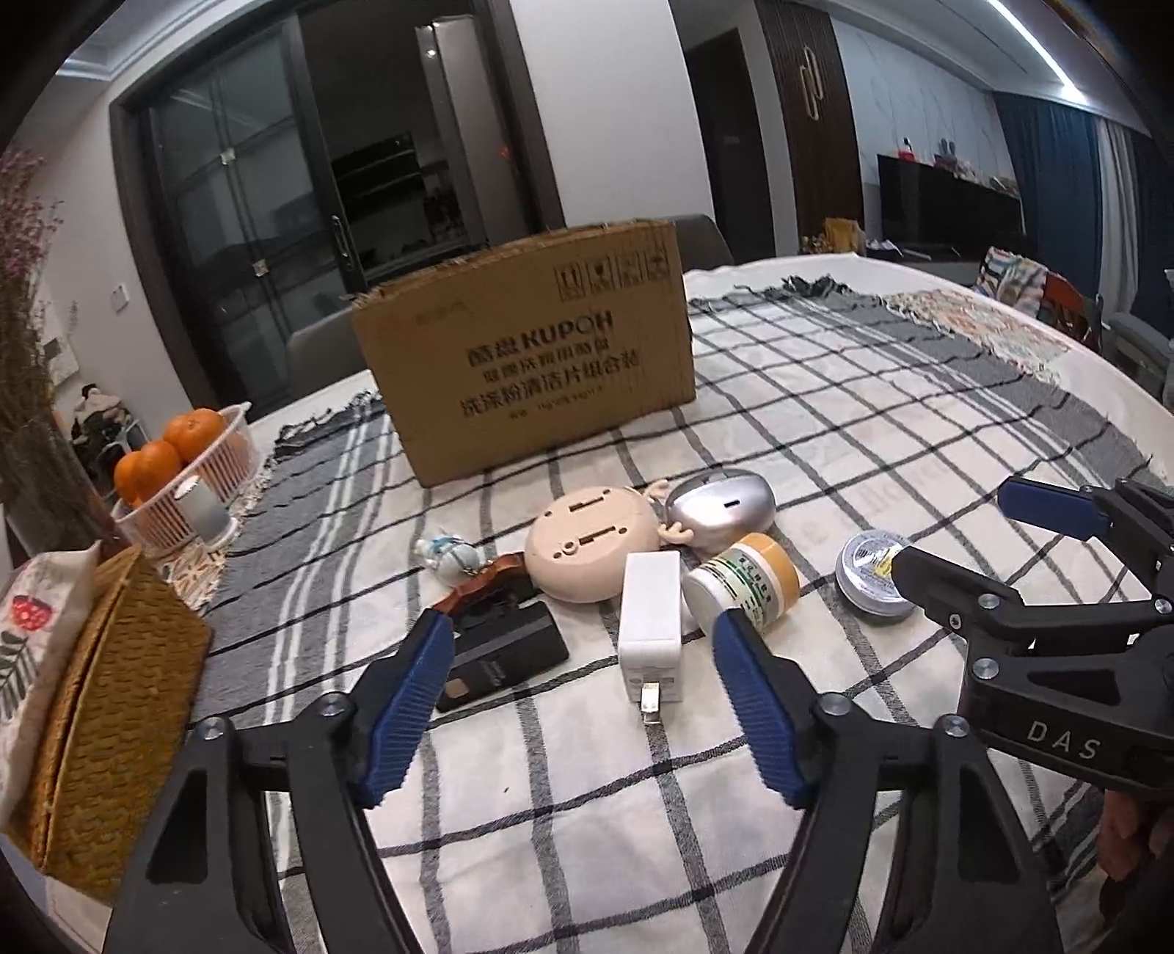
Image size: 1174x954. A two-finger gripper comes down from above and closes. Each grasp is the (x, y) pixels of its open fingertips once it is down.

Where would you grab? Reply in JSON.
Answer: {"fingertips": [[605, 651], [710, 652]]}

